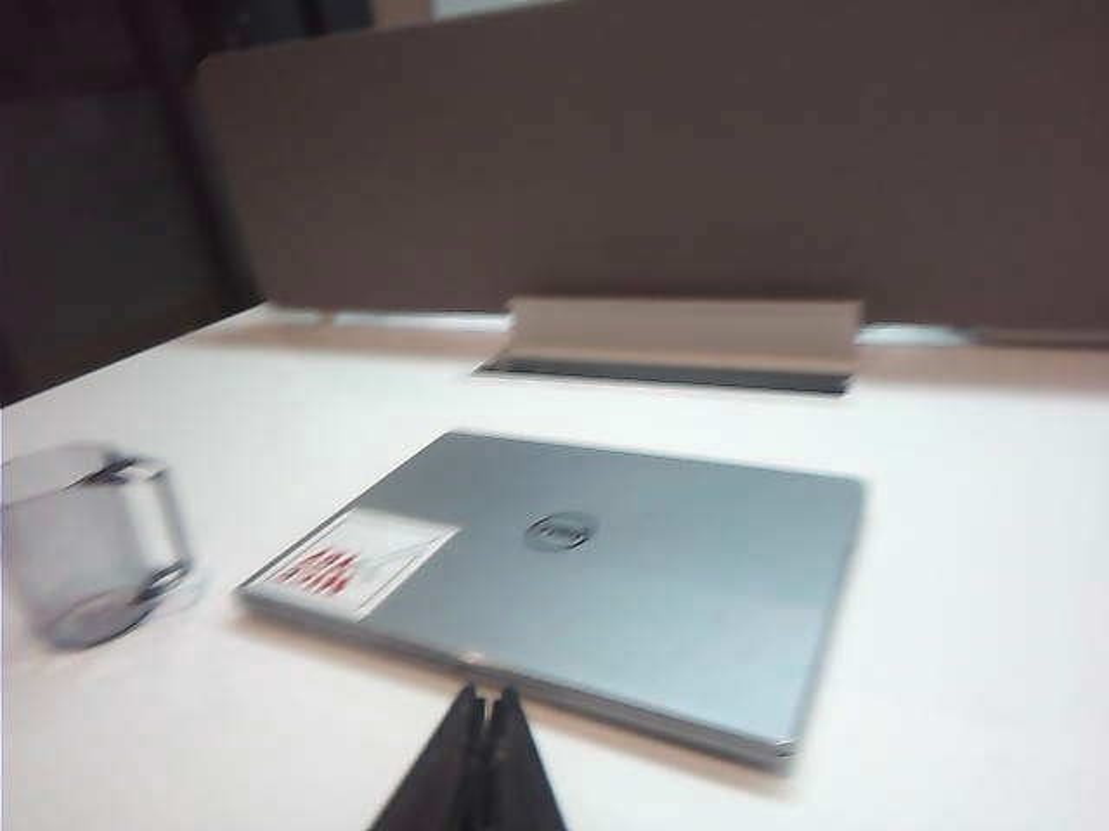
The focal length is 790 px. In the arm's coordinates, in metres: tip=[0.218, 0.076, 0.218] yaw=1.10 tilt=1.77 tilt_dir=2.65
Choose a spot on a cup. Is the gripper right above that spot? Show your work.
Cup: pixel (87, 542)
Spot straight below the gripper: below the image
Offset right in the image ≈ -0.276 m
Offset up in the image ≈ 0.307 m
Image right, in the arm's axes = (cos(yaw), sin(yaw)) = (cos(1.10), sin(1.10)) = (0.454, 0.891)
Image up, in the arm's axes = (-sin(yaw), cos(yaw)) = (-0.891, 0.454)
Move = offset right × image right + offset up × image up = -0.276 × (0.454, 0.891) + 0.307 × (-0.891, 0.454) = (-0.399, -0.107) m
New position = tip + move = (0.218, 0.076) + (-0.399, -0.107) = (-0.181, -0.031) m
Length of the move = √((-0.399)² + (-0.107)²) = 0.413 m
Lined up (within 0.02 m)? 0.413 ≥ 0.02, so no
